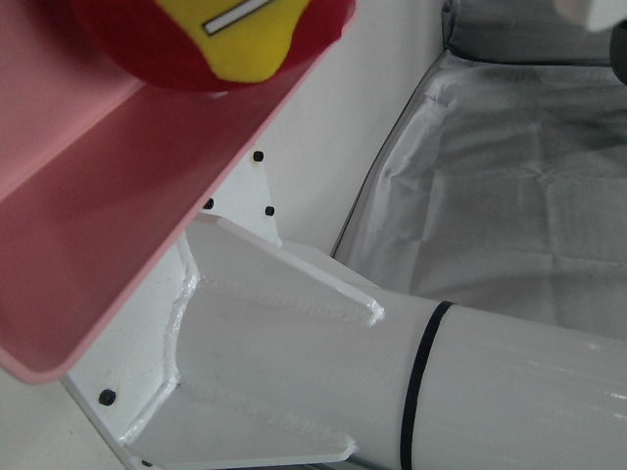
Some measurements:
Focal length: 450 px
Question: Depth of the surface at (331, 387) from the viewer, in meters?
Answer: 0.291 m

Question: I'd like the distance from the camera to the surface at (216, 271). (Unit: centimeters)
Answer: 33.2 cm

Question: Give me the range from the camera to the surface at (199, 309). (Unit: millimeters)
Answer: 332 mm

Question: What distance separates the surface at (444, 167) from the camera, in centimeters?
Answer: 84.2 cm

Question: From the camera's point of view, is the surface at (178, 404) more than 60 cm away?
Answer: nope

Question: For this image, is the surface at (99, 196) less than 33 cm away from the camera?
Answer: yep

